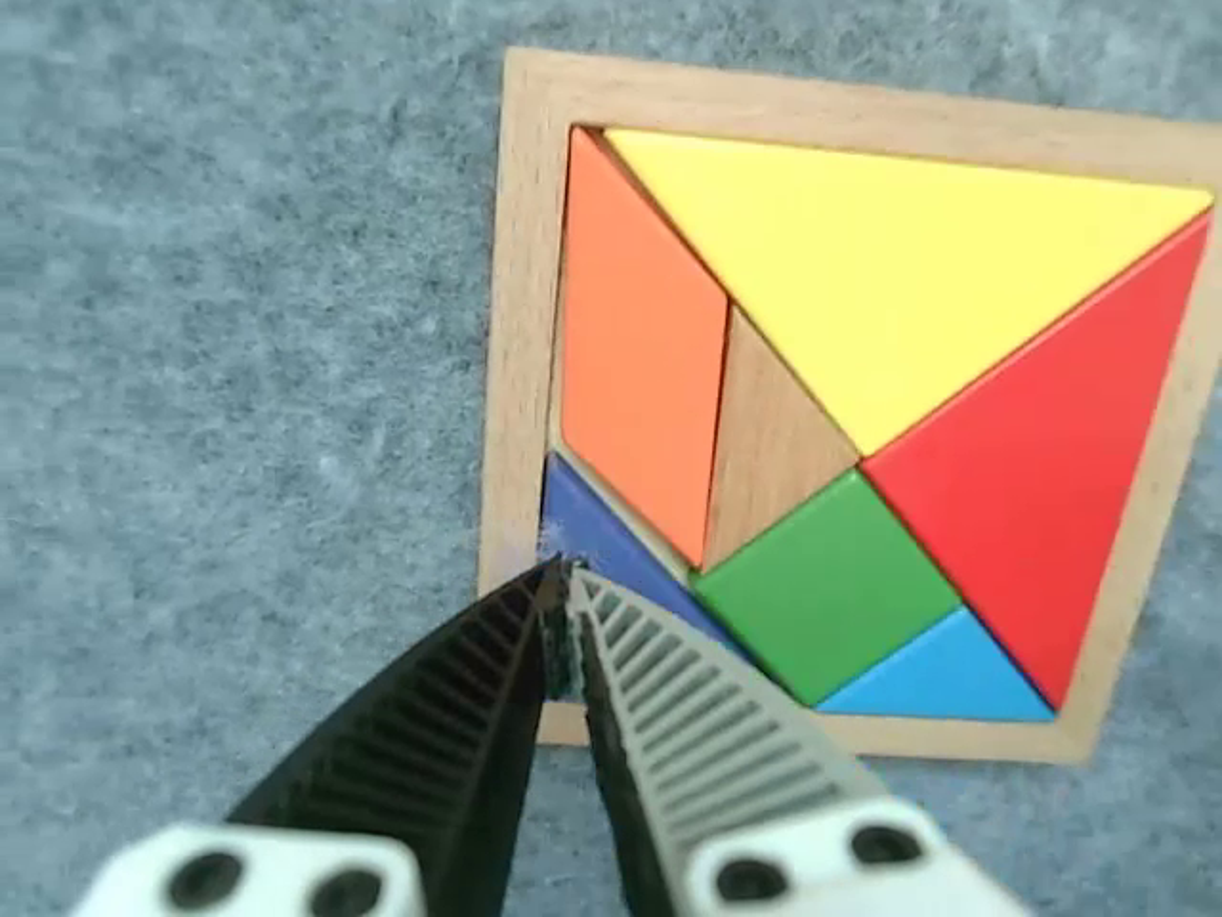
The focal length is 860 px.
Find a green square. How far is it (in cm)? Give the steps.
Location: (833, 587)
Edge pixels: (746, 646), (908, 534)
Span in pixels = sqrt((908 - 746)^2 + (646 - 534)^2) = 197 px
Physical span ≈ 3.5 cm
Depth = focal length * physical span / span in pixels = 860 * 3.5 / 197 = 15.3 cm
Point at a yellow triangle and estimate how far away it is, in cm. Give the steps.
Location: (892, 276)
Edge pixels: (881, 445), (909, 158)
Span in pixels = sqrt((909 - 881)^2 + (445 - 158)^2) = 288 px
Physical span ≈ 4.6 cm
Depth = focal length * physical span / span in pixels = 860 * 4.6 / 288 = 13.7 cm
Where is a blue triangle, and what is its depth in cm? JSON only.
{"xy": [951, 673], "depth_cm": 16.1}
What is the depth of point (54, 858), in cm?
17.4
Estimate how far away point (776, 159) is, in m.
0.131
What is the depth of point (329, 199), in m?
0.138
